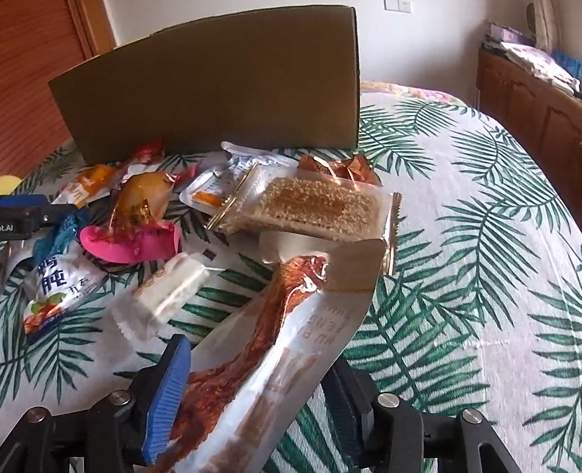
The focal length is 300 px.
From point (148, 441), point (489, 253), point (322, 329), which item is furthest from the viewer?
point (489, 253)

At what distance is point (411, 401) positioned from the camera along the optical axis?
10.4 centimetres

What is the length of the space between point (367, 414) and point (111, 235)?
6.63 inches

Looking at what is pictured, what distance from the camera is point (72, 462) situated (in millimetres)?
80

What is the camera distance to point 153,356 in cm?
12.5

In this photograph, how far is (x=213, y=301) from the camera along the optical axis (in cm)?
14.7

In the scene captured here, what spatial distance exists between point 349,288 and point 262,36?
0.595 feet

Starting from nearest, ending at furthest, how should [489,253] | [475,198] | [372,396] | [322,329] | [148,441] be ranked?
1. [148,441]
2. [372,396]
3. [322,329]
4. [489,253]
5. [475,198]

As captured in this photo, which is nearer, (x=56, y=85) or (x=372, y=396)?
(x=372, y=396)

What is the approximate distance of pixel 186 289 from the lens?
14.1 cm

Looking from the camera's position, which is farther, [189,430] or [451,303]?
[451,303]

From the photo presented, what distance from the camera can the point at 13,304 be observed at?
0.490ft

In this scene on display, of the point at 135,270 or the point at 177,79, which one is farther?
the point at 177,79

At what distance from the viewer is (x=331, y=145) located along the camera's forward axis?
24.6 centimetres

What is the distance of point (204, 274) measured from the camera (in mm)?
148

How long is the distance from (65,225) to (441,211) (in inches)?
10.96

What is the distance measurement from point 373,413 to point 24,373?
191mm

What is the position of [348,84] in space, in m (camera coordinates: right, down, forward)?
(0.046, -0.115, 0.204)

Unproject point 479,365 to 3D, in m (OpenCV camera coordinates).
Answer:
(0.091, 0.057, 0.110)

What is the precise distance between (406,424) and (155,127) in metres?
0.288

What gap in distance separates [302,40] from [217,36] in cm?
6.3

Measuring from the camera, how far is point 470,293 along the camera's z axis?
13.9 centimetres

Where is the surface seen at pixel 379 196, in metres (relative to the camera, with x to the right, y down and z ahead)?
(0.054, -0.025, 0.175)
